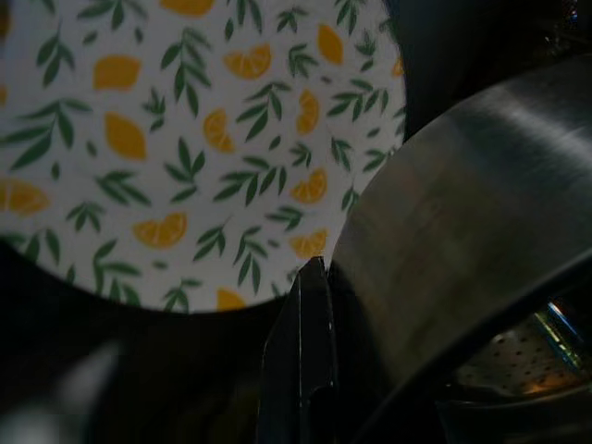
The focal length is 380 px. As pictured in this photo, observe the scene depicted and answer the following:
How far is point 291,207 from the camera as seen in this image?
268 mm

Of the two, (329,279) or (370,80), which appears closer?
(329,279)

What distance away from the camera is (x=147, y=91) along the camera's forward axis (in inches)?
8.13

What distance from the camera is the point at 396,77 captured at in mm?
288

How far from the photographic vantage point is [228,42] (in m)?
0.223

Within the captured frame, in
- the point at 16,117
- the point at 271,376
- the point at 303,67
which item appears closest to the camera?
the point at 271,376

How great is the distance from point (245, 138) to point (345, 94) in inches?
3.32

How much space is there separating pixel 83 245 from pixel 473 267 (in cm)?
19.9

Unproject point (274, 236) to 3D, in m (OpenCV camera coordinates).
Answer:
(-0.016, 0.013, 0.265)

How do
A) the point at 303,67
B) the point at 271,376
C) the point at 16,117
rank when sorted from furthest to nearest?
the point at 303,67 → the point at 16,117 → the point at 271,376

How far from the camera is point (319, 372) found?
2.60 inches

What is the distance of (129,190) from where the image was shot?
8.30 inches

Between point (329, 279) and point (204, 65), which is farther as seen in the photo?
point (204, 65)

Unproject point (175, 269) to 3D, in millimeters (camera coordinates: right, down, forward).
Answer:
(-75, 32, 231)

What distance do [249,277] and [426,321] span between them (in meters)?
0.194

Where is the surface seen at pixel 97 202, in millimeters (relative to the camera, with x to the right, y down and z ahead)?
(-108, -9, 204)

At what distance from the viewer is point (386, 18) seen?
0.896 ft

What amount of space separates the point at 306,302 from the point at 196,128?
0.565 ft

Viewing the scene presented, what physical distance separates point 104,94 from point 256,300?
0.157 m

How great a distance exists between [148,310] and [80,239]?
57 millimetres

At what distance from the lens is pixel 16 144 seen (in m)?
0.179

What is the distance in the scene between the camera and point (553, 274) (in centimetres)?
6.2
